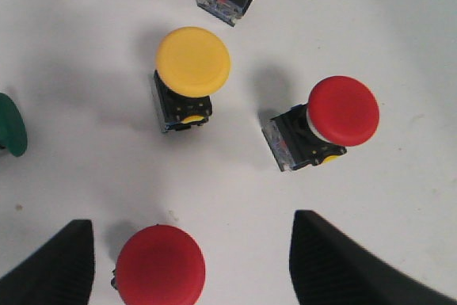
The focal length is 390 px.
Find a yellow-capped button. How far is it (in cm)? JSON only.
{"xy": [193, 63], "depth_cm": 20.4}
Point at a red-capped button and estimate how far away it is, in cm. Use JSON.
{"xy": [160, 268], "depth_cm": 17.5}
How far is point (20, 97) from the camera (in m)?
0.26
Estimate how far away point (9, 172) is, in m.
0.25
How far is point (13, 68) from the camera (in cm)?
26.2
